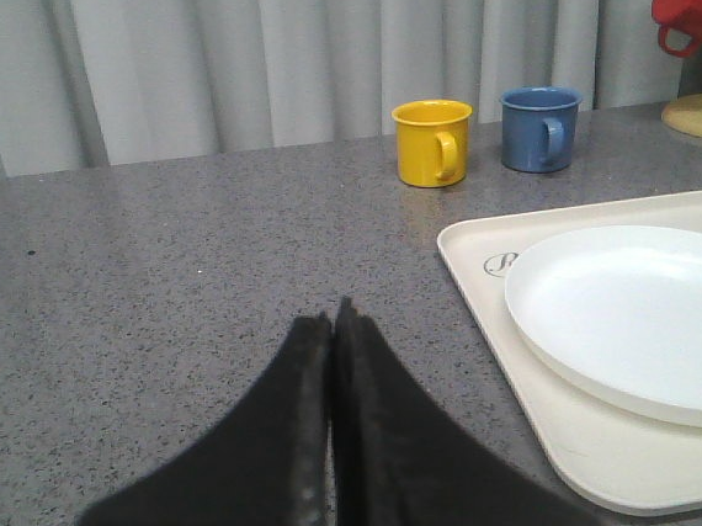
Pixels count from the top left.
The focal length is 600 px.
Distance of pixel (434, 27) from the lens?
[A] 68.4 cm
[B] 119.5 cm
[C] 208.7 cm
A
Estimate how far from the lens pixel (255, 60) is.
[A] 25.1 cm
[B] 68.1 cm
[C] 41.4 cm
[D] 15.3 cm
B
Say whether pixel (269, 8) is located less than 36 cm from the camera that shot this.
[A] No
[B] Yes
A
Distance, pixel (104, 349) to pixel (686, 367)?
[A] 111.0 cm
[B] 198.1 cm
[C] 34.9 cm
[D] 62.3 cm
C
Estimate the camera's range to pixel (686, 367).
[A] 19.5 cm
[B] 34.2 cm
B
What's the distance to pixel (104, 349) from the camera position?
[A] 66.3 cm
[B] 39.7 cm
B
